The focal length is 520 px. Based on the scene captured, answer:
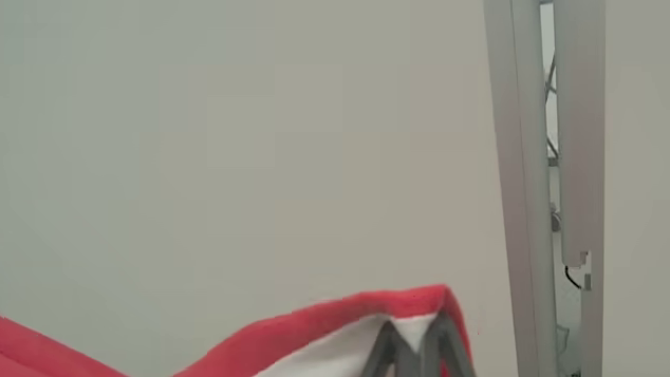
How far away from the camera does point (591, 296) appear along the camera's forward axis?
38.8 cm

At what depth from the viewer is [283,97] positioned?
494mm

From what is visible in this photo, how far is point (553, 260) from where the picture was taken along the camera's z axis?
0.397m

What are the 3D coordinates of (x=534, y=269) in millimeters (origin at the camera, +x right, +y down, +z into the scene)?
(163, 65, 406)

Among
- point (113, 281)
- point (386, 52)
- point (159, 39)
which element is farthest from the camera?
point (113, 281)

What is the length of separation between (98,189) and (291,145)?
0.280 metres

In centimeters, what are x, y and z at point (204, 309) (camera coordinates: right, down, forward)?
(-15.2, 14.2, 61.9)

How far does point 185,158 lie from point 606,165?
0.404 meters

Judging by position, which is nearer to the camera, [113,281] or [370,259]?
[370,259]

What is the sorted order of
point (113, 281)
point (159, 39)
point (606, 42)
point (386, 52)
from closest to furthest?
point (606, 42) < point (386, 52) < point (159, 39) < point (113, 281)

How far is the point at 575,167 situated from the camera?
0.378m

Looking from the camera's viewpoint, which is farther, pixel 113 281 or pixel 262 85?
pixel 113 281

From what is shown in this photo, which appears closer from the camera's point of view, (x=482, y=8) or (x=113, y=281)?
(x=482, y=8)

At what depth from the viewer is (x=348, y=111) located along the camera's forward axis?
1.521 feet

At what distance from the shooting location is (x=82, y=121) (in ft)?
2.074

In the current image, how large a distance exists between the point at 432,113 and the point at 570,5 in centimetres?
12.3

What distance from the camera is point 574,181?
0.379 m

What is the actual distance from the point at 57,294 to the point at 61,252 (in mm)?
76

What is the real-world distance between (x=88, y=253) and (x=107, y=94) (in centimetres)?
21.6

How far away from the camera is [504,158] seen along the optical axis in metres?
0.401

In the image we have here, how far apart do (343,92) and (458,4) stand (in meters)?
0.116

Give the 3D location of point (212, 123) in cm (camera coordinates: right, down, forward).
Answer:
(-11.5, -6.0, 54.2)

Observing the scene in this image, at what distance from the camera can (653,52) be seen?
1.119ft
